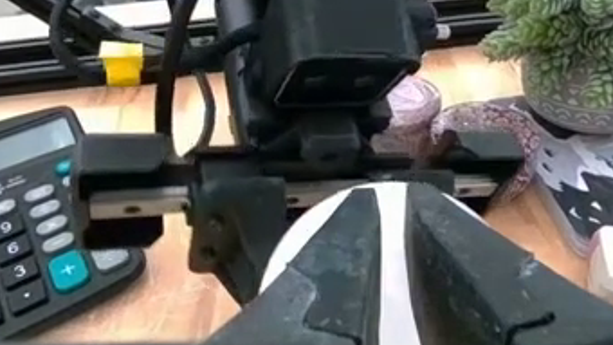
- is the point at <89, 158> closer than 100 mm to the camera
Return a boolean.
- false
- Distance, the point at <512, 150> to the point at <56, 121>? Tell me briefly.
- Just about 293 mm.
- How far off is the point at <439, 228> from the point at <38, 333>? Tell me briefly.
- Close to 278 mm.
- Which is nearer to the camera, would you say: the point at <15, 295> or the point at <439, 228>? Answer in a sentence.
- The point at <439, 228> is closest.
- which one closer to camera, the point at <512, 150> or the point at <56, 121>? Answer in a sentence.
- The point at <512, 150> is closer to the camera.
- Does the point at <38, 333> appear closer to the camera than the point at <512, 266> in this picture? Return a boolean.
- false
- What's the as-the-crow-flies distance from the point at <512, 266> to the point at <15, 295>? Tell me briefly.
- Roughly 295 mm in a straight line.
